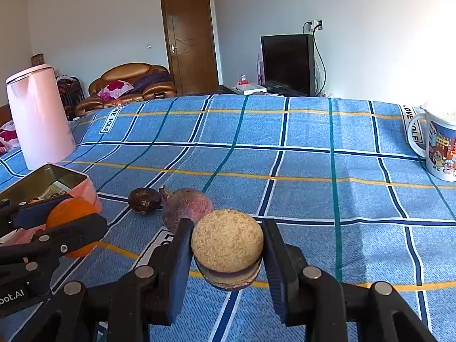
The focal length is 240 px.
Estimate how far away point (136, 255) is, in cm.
20.7
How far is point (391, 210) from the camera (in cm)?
21.4
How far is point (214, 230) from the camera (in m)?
0.106
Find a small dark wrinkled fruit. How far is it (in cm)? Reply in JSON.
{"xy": [144, 200], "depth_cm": 25.8}
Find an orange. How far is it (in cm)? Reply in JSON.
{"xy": [71, 208], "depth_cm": 14.4}
